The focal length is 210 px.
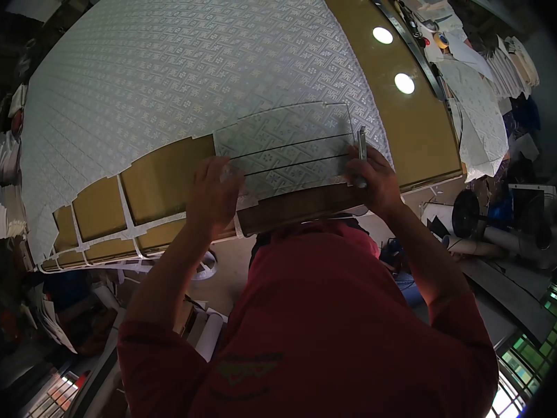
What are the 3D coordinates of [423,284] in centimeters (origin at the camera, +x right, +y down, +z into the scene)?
(27.8, 14.4, 32.1)

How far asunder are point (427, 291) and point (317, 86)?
462 mm

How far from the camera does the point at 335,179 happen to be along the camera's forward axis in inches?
15.83

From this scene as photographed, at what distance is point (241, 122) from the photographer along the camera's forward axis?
394 millimetres

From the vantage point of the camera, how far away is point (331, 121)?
1.281 feet

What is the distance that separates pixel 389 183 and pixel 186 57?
1.709ft

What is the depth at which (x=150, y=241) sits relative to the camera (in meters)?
0.45

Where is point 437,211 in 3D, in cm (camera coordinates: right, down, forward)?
(119.3, 2.3, 127.2)

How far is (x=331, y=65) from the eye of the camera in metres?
0.37

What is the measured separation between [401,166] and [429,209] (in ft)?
3.89

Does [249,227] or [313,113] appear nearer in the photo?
[313,113]

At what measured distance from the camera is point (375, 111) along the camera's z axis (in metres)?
0.38

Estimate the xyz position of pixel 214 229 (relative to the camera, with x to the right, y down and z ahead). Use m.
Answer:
(-0.110, 0.036, 0.354)

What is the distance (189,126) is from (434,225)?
1647mm

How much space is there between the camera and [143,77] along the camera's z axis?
38.7 centimetres

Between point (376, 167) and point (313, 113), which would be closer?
point (376, 167)

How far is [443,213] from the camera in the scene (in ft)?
4.14

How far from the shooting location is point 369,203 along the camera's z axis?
376 mm

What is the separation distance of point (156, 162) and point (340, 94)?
42.7cm

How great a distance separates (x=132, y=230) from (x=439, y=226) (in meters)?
1.81
